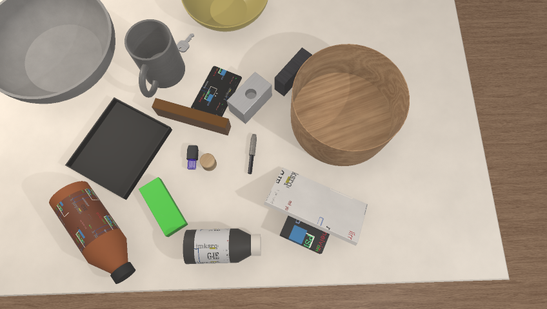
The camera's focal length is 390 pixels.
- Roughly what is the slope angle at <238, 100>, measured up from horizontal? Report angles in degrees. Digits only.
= 0
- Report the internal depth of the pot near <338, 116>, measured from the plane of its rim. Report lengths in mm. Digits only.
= 81
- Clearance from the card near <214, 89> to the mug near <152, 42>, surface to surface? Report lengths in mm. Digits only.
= 37
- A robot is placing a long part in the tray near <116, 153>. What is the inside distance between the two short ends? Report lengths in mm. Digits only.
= 125
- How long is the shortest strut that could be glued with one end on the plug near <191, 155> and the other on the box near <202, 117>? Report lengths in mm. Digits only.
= 32
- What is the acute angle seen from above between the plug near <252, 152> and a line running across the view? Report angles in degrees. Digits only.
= 85
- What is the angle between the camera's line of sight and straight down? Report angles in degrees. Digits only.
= 17
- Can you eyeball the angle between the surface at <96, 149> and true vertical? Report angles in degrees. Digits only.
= 90
